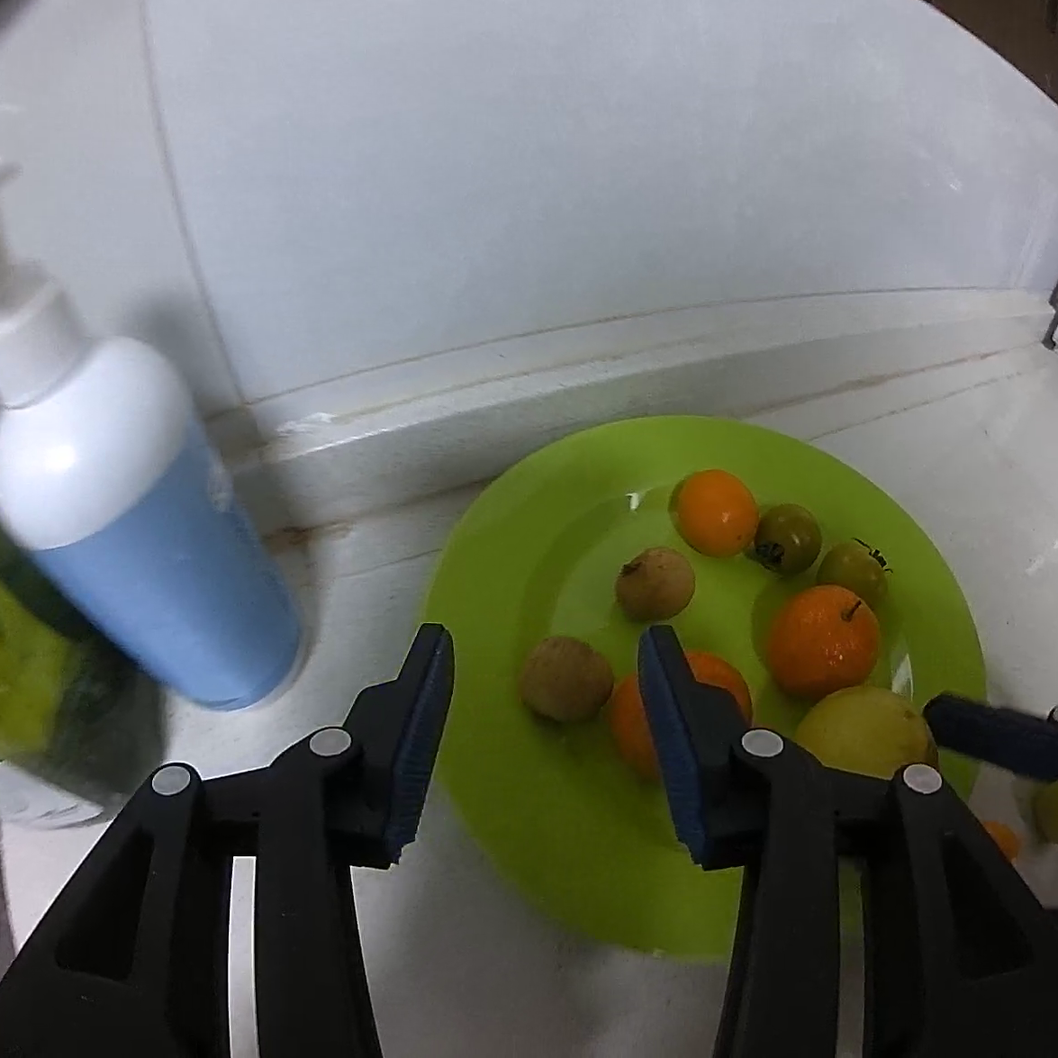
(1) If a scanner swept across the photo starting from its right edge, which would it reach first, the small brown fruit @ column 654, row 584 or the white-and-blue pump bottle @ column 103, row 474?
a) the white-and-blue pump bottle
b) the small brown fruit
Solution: b) the small brown fruit
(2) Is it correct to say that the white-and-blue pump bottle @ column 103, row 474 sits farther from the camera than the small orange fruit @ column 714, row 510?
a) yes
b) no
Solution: b) no
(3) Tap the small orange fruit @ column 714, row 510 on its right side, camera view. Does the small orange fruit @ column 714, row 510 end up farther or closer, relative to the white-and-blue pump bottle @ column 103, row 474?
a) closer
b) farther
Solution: a) closer
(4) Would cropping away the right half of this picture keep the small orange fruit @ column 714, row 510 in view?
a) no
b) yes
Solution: a) no
